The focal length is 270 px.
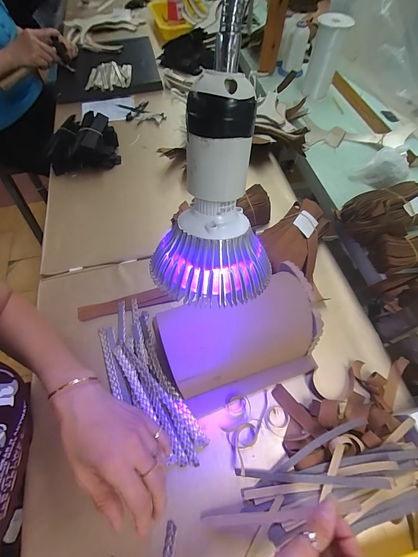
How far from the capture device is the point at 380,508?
31.4 centimetres

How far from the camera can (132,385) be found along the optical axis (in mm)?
378

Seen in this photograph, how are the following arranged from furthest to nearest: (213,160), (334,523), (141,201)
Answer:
(141,201)
(334,523)
(213,160)

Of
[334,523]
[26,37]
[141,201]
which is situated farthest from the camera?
[26,37]

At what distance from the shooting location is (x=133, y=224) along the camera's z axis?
0.574 metres

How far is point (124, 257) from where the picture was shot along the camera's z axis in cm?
51.6

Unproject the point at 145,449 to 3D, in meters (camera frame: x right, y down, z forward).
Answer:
(-0.059, 0.160, 0.255)

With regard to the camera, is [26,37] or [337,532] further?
[26,37]

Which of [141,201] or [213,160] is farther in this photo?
[141,201]

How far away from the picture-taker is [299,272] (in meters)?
0.362

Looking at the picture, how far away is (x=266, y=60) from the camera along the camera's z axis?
71.4cm

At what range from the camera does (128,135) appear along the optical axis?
2.192 ft

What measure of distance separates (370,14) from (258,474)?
87.7 cm

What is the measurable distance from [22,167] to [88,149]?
0.447 m

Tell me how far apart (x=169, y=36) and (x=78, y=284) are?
0.797 meters

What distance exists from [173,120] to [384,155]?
46.8 centimetres

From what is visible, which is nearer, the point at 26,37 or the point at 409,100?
the point at 409,100

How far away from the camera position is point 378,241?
0.443 metres

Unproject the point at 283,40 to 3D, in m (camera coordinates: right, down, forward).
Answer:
(0.177, -0.568, 0.653)

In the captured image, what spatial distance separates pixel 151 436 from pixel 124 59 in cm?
93.5

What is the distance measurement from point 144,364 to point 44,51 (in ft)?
2.765

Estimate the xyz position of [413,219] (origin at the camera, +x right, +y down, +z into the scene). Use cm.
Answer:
(35.4, -10.2, 47.6)

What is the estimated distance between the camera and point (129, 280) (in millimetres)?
484
